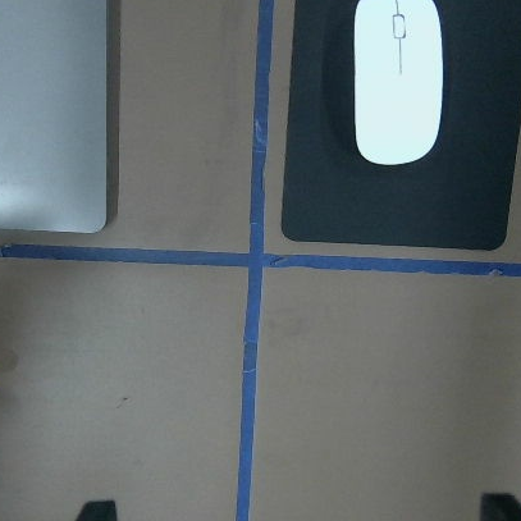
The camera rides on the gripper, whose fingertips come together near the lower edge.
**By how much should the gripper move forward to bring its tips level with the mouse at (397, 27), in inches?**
~9.7 in.

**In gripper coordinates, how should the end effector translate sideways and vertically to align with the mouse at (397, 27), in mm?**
82 mm to the right / 204 mm up.

